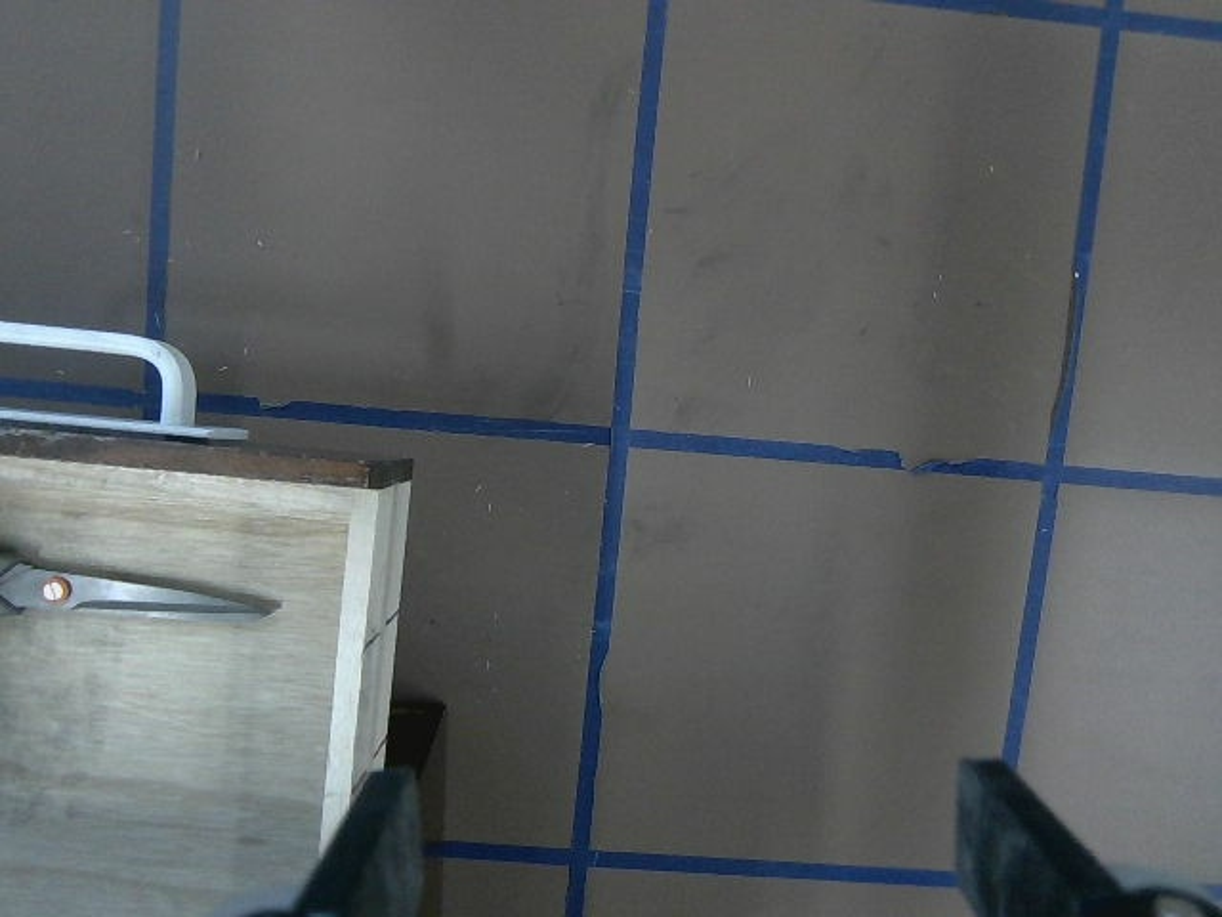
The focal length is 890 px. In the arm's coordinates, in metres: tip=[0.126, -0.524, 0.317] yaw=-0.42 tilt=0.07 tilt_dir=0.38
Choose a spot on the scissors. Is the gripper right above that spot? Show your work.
Scissors: at (31, 587)
Spot straight below the gripper: (614, 537)
Error right in the picture ≈ -0.232 m
Error up in the picture ≈ 0.005 m, ignoring height (the point only appears below the landing spot because of the viewpoint)
Picture right, in the arm's axes = (cos(yaw), sin(yaw)) = (cos(-0.42), sin(-0.42)) = (0.913, -0.408)
Picture up, in the arm's axes = (-sin(yaw), cos(yaw)) = (0.408, 0.913)
Move = error right × picture right + error up × picture up = -0.232 × (0.913, -0.408) + 0.005 × (0.408, 0.913) = (-0.210, 0.099) m
New position = tip + move = (0.126, -0.524) + (-0.210, 0.099) = (-0.084, -0.425) m
Distance to move = √((-0.210)² + 0.099²) = 0.232 m
Lined up (within 0.02 m)? 0.232 ≥ 0.02, so no
